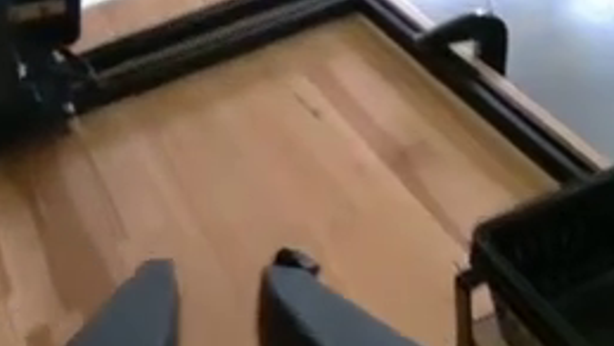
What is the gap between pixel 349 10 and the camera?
80.2cm

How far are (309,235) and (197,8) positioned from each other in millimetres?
335

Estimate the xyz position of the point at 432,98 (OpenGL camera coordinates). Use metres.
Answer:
(0.104, 0.065, -0.702)

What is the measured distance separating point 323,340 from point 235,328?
0.467 metres

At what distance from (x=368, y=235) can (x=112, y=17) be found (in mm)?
400

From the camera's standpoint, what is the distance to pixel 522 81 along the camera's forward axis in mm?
2192

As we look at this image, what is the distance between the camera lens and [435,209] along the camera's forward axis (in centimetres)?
60.8

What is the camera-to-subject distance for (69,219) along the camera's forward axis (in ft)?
2.017

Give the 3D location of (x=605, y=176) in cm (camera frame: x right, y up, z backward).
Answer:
(11.7, -0.1, -34.0)

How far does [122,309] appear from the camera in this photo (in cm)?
8.3

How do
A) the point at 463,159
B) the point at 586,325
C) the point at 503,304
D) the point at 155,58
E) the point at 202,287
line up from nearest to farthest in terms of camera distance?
the point at 503,304 → the point at 586,325 → the point at 202,287 → the point at 463,159 → the point at 155,58

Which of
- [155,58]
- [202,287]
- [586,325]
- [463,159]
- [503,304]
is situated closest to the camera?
[503,304]

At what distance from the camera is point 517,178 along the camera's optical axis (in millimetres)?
627

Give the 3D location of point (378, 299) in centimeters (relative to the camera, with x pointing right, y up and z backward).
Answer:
(4.5, -8.7, -55.1)

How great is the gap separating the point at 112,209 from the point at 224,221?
0.095 m

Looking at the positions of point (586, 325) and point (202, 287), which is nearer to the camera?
point (586, 325)

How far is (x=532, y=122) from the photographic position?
0.664 meters

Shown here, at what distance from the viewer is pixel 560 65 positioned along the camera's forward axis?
223.2 cm

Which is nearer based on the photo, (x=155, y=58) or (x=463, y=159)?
(x=463, y=159)

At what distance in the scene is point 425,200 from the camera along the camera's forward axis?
0.617m

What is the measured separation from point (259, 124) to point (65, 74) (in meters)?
0.195

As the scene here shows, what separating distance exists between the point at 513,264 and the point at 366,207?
28.3cm
